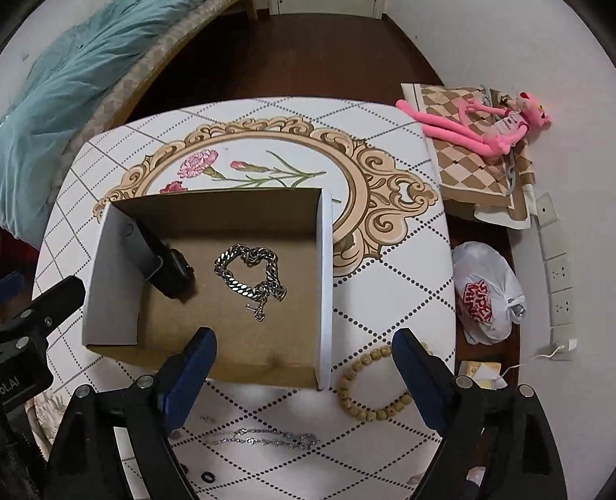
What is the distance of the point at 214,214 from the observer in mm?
182

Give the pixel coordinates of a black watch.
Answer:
[168, 272]

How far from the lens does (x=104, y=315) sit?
5.57 inches

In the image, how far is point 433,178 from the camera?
0.24m

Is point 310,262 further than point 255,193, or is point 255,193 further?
point 310,262

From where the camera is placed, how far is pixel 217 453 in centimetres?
15.3

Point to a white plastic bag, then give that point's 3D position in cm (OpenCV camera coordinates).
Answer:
(485, 292), at (42.4, 9.4, 46.9)

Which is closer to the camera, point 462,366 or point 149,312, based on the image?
point 149,312

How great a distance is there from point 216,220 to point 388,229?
0.15m

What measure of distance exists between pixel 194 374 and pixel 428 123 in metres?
0.73

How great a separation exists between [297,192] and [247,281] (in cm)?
9.0

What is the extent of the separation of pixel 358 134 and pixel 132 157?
297 millimetres

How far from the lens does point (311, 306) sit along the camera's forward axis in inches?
7.71

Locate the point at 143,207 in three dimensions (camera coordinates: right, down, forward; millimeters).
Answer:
(-132, -37, 165)

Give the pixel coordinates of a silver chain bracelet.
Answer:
[250, 274]

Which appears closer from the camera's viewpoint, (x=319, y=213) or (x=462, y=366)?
(x=319, y=213)

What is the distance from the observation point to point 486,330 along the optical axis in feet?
1.56

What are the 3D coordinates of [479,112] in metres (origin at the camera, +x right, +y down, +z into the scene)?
(0.547, -0.451, 0.555)

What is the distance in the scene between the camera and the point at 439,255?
21.2 cm

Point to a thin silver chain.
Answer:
(266, 438)

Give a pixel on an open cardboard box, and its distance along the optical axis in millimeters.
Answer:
(323, 272), 134 millimeters

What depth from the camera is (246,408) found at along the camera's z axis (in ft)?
0.56

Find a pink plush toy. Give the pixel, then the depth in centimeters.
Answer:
(485,120), 55.8 centimeters
